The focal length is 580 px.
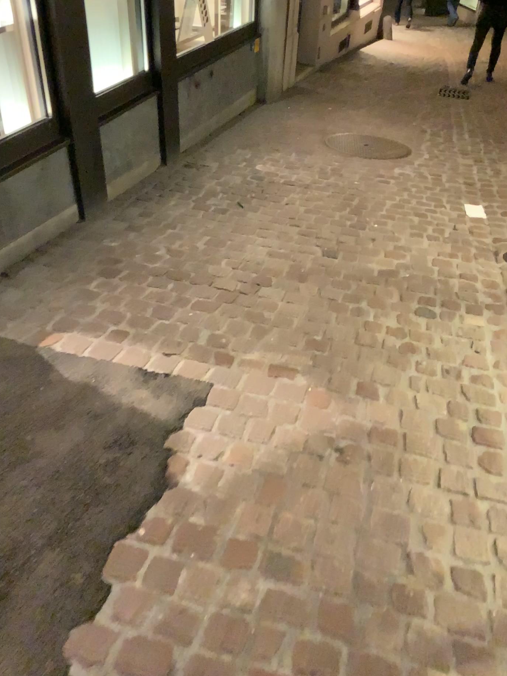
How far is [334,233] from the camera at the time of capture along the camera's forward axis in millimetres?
3161

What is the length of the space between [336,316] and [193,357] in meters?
0.67

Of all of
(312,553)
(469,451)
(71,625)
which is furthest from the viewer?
(469,451)

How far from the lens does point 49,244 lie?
2782 millimetres

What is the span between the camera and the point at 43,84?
2663 millimetres

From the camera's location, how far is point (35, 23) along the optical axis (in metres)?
2.54

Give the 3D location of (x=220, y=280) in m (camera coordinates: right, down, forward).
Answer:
(-0.15, -0.26, 2.61)

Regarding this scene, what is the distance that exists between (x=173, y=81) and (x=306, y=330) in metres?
2.29

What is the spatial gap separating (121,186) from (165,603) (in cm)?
265

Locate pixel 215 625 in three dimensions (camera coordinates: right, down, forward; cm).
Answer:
(-8, 62, 128)

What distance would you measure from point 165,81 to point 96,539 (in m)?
3.00

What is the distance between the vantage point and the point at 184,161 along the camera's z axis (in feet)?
13.2

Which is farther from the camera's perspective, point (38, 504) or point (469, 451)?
point (469, 451)

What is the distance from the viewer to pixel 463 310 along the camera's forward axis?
255 centimetres

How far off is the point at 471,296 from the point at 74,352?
176 cm

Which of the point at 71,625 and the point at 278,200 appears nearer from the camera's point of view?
the point at 71,625

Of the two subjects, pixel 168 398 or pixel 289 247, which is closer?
pixel 168 398

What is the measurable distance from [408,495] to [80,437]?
956 mm

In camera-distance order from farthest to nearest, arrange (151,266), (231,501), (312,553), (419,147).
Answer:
(419,147) > (151,266) > (231,501) > (312,553)

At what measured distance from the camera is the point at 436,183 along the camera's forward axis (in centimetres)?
402

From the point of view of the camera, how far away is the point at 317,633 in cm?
127

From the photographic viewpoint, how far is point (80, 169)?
9.50 feet

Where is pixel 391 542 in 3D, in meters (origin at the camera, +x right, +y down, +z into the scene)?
(0.35, 0.52, 1.49)
